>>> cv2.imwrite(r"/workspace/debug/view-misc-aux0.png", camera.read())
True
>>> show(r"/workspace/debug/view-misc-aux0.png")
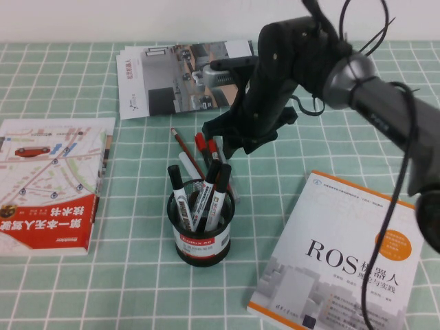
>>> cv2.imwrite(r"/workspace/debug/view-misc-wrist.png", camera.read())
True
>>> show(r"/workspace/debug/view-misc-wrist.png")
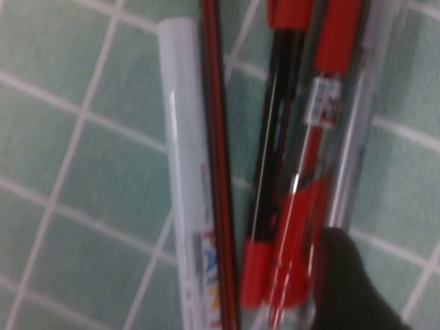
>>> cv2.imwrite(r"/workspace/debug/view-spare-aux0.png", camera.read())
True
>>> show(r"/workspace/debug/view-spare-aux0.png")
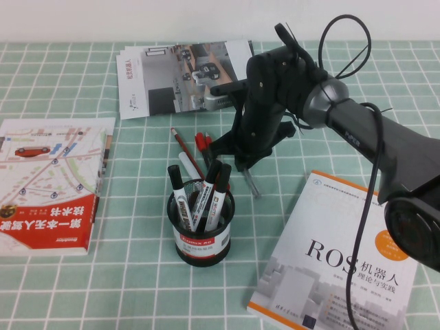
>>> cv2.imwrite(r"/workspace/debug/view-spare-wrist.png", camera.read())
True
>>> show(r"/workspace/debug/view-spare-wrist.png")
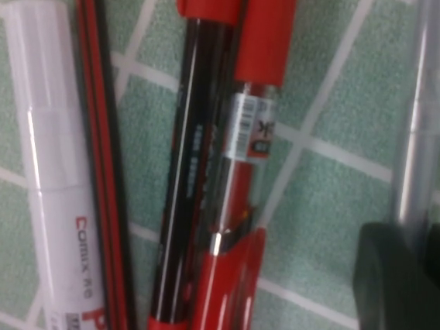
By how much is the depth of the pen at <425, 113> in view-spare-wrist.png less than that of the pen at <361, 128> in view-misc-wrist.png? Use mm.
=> 61 millimetres
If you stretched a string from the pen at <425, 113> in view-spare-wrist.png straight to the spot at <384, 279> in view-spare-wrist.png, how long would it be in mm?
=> 48 millimetres
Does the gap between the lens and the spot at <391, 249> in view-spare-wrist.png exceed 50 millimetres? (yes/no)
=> yes
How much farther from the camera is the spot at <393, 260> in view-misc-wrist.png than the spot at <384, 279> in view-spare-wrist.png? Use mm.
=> 91 millimetres
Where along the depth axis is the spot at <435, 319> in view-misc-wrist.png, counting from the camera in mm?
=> 174 millimetres
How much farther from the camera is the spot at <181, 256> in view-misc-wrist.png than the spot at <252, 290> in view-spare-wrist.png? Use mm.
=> 58 millimetres
